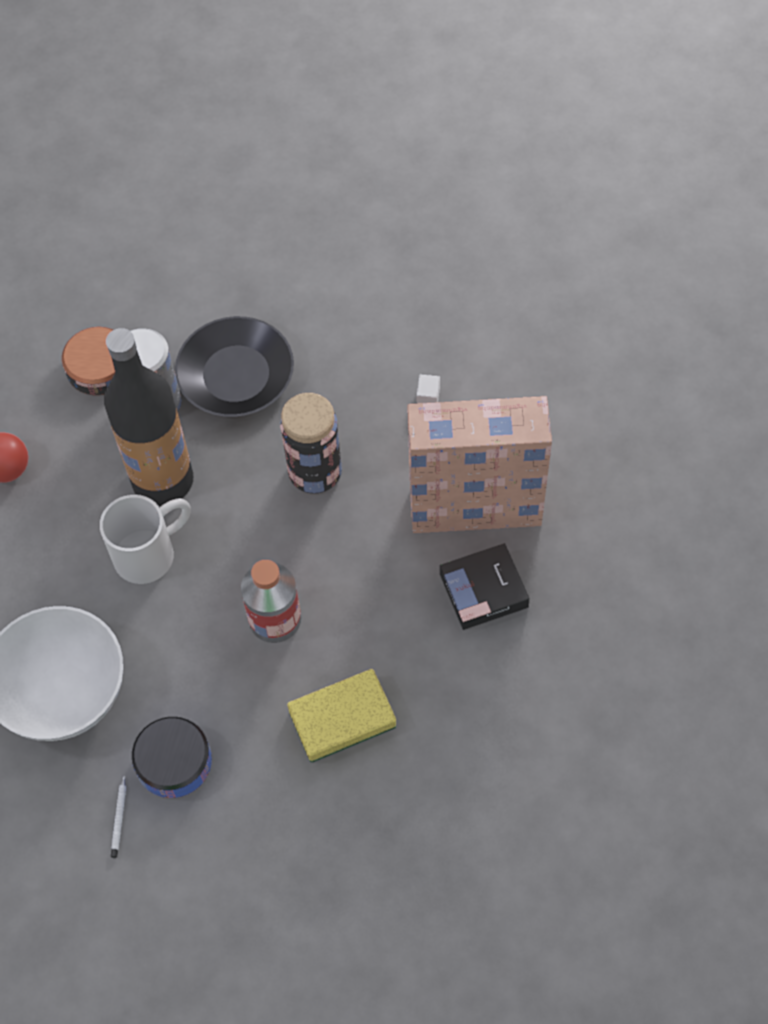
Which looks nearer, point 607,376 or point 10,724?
point 10,724

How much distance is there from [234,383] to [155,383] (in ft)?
0.85

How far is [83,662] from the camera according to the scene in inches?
73.58

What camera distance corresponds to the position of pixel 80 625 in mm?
1857

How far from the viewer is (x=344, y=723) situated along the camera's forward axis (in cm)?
180.5

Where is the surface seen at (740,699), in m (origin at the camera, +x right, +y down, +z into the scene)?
(0.399, 0.210, 1.832)

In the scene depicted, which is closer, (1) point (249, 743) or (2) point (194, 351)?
(1) point (249, 743)

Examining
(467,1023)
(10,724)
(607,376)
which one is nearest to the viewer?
(467,1023)

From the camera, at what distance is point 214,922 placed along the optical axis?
1732 mm

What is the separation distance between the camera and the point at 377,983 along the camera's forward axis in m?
1.70

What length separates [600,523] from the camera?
1940 mm

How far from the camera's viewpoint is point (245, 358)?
81.03 inches

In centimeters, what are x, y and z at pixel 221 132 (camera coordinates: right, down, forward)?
(-22.2, -51.9, 223.6)

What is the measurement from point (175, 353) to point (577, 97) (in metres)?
0.67

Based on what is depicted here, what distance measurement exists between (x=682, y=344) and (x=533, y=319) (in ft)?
0.62

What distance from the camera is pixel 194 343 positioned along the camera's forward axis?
80.90 inches

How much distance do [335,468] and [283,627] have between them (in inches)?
8.28
